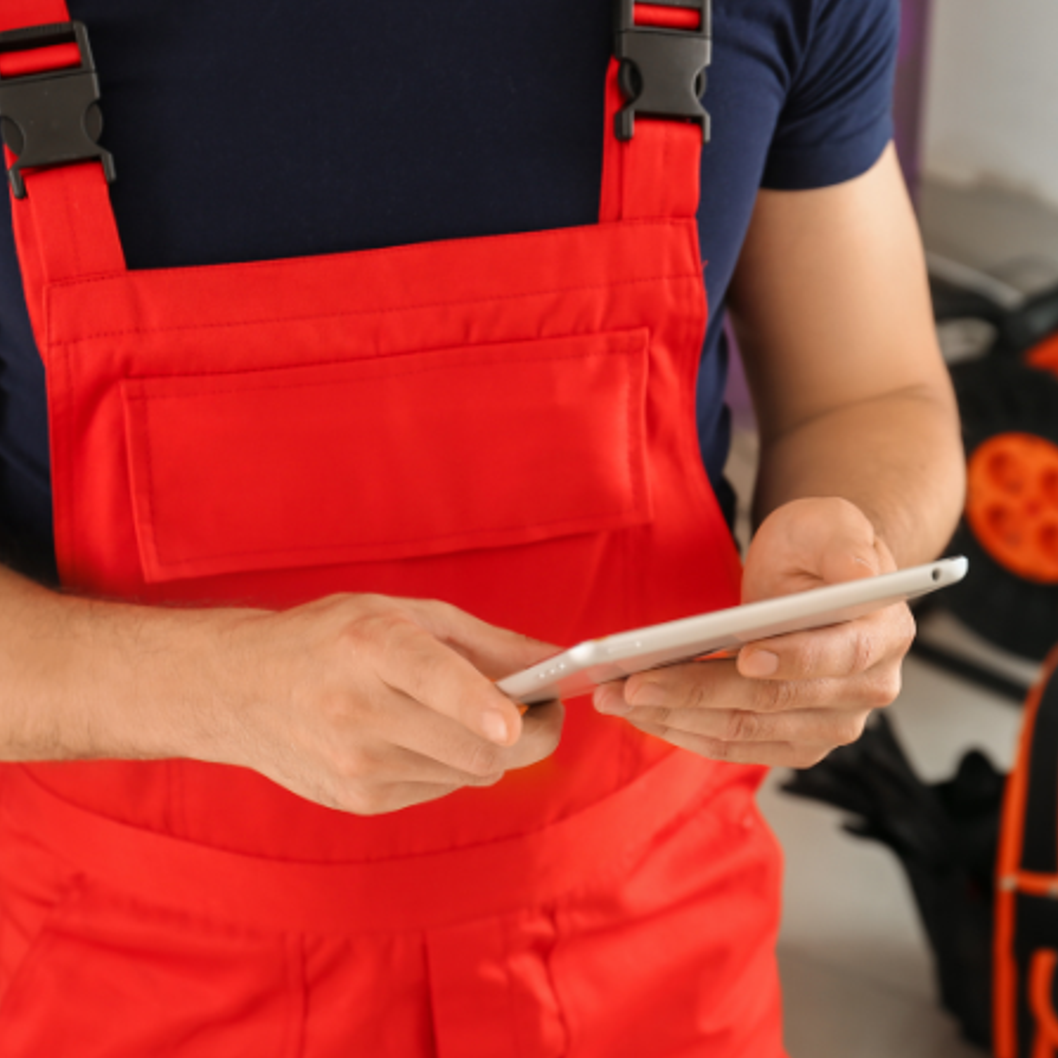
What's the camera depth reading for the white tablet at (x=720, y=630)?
~0.916 meters
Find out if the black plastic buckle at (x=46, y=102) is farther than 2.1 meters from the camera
no
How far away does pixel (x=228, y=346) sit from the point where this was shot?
~1.040 meters
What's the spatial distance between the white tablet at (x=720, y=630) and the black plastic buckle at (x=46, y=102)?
~0.387 meters
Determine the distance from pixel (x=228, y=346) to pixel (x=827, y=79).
~0.327 meters
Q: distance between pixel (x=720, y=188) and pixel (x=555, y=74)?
~0.098 meters
